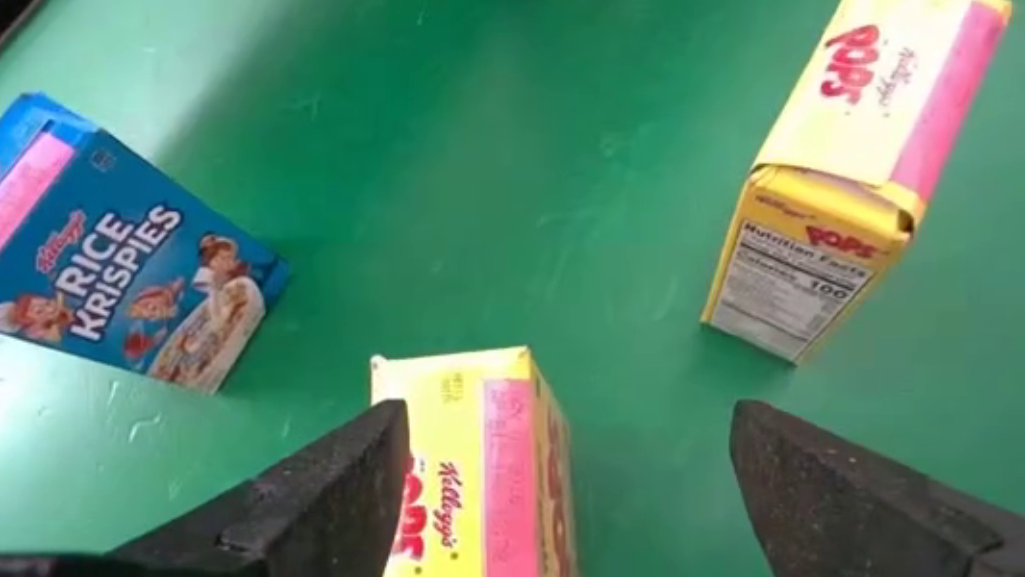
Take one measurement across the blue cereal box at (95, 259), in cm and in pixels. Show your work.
Real size ≈ 7.1 cm
Edges: (36, 343), (159, 171)
Size in the image = √((159 − 36)² + (343 − 171)²) = 211 px
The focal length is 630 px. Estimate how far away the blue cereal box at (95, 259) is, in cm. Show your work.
Depth = focal length × real size / size in the image = 630 × 7.1 / 211 = 21.2 cm
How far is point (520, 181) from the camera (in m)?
0.301
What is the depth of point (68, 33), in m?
0.384
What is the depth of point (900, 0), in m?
0.154
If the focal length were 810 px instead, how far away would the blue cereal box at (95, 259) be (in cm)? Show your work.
Depth = focal length × real size / size in the image = 810 × 7.1 / 211 = 27.3 cm
